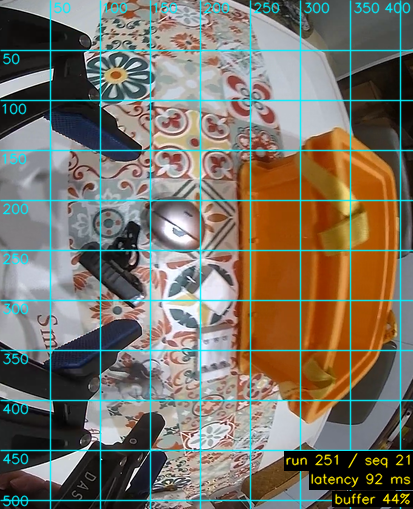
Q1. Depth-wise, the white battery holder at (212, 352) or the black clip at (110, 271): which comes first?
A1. the black clip

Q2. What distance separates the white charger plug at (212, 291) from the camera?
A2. 23.7 cm

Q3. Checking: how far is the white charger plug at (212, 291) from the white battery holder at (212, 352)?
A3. 9.1 cm

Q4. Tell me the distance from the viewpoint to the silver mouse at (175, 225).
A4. 20.4 cm

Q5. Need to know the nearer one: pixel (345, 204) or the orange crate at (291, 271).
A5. pixel (345, 204)

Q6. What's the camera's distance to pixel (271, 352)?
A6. 23.7 cm

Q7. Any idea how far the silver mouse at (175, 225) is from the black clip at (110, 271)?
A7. 7.4 cm

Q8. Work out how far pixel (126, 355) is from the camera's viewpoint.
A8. 22.3 cm

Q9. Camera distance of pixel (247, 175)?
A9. 25.0 cm

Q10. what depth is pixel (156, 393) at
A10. 21.5 cm

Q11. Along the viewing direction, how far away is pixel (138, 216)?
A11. 21.7 cm

